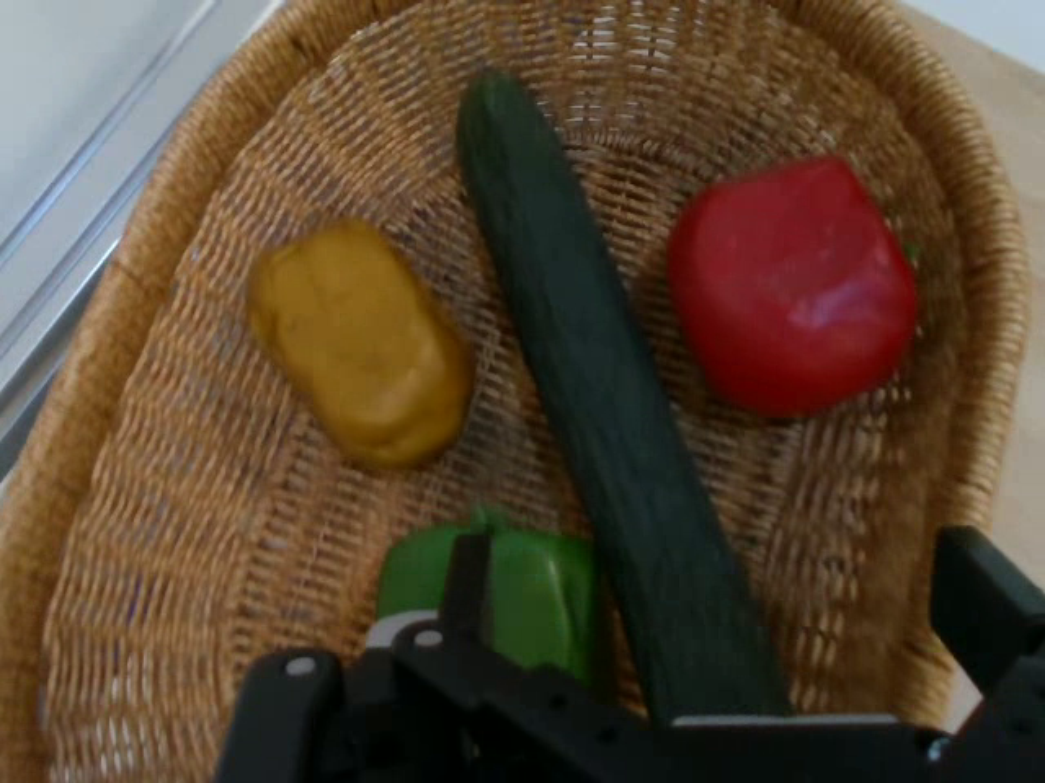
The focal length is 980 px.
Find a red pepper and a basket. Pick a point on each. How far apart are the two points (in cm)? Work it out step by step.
Red pepper: pixel (792, 281), depth ~ 27.9 cm
Basket: pixel (190, 530), depth ~ 34.1 cm
Gap in the image plane ~ 20.6 cm
Depth gap = 34.1 - 27.9 = 6.2 cm
Total distance = sqrt(gap in the image plane**2 + depth gap**2) = sqrt(20.6**2 + 6.2**2) = 21.5 cm
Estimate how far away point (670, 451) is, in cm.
28.6
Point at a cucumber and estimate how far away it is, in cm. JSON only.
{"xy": [706, 659], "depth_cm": 25.8}
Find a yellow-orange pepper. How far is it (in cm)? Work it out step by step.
Position in the image: (338, 309)
Opposite edges: (290, 245), (443, 447)
Size in pixels = sqrt((443 - 290)**2 + (447 - 245)**2) = 253 px
Actual size ~ 8.4 cm
Distance from the camera = focal length * actual size / size in pixels = 980 * 8.4 / 253 = 32.5 cm
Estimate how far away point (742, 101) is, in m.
0.354
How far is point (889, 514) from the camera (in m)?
0.284
